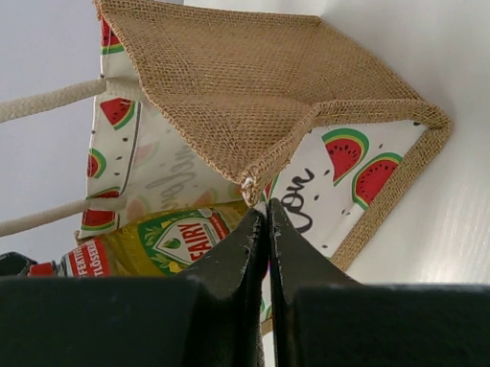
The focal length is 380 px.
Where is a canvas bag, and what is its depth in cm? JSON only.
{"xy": [257, 91], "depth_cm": 17.9}
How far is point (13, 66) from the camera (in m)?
0.506
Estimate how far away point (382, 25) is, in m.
0.236
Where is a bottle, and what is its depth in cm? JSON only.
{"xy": [161, 242], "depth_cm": 29.7}
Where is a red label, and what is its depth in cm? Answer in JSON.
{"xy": [88, 262], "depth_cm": 25.4}
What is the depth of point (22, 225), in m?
0.240
